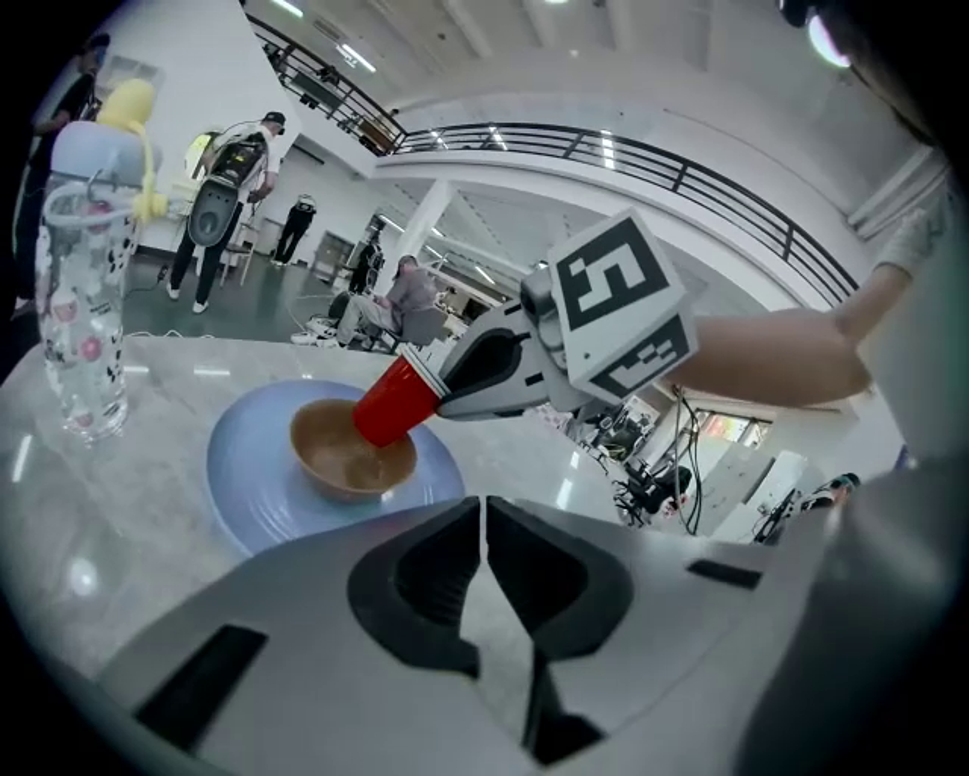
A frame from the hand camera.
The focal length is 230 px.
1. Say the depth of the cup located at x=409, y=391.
Roughly 18.6 cm
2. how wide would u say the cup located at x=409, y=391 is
Roughly 5.4 cm
